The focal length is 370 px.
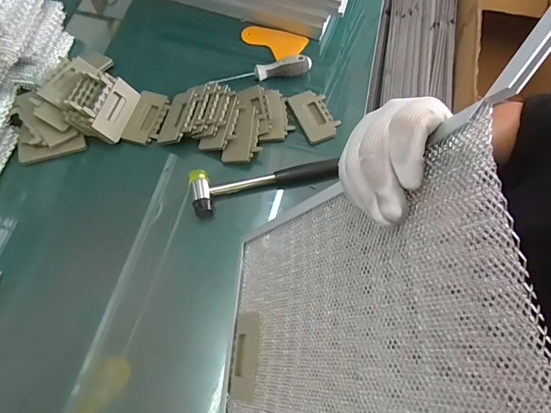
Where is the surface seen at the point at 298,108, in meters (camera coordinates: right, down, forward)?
(0.035, -0.147, 0.558)

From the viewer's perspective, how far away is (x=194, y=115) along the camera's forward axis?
531 millimetres

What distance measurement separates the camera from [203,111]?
1.748 feet

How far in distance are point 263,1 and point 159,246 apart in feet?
2.37

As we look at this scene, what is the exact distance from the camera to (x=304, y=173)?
20.12 inches

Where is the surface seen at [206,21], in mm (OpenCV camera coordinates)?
(-120, -326, 673)

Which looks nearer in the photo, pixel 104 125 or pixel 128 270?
pixel 104 125

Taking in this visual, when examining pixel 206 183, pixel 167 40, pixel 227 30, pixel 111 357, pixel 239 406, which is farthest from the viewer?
pixel 111 357

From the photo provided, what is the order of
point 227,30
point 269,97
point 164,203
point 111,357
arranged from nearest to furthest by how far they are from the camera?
point 269,97
point 227,30
point 111,357
point 164,203

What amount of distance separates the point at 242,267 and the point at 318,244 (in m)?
0.15

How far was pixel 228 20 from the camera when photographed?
649 millimetres

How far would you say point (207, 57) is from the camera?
75.4 centimetres

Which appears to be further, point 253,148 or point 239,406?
point 253,148

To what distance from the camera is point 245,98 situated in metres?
0.55

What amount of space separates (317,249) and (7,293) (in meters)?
0.84

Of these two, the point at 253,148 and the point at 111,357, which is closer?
the point at 253,148

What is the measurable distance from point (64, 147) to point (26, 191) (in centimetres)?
9.8

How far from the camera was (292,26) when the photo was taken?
61.8cm

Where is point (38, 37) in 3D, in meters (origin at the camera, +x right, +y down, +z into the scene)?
(-0.340, -0.243, 0.570)

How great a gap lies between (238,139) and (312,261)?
246 millimetres

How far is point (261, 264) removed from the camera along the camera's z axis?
427mm

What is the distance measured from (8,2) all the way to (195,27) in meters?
0.28

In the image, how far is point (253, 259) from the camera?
1.465 ft
